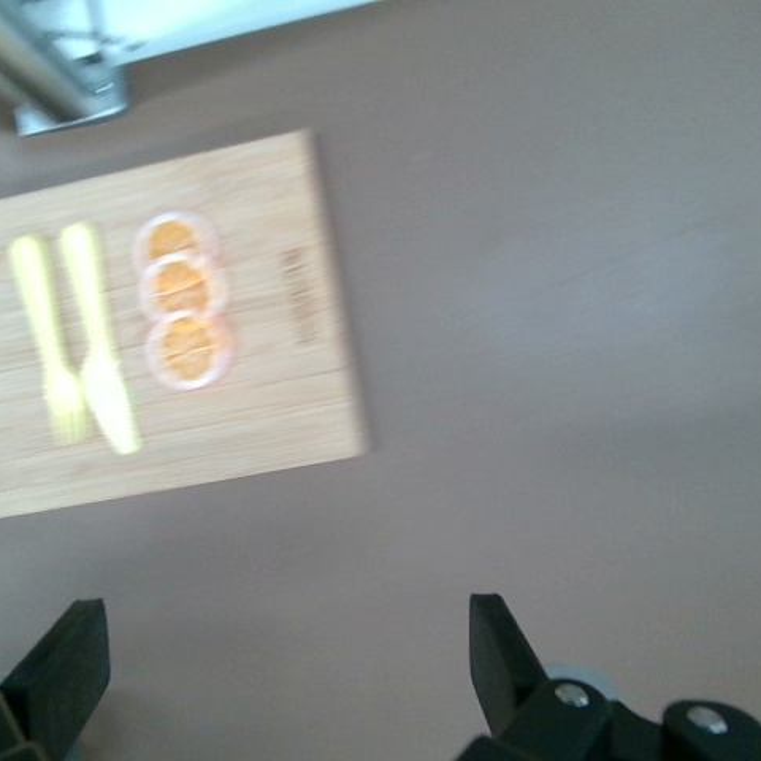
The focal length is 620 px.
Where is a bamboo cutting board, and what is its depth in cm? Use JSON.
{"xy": [282, 408], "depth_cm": 44.2}
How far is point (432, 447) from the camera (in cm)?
45.0
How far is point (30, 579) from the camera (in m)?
0.473
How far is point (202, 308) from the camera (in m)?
0.442
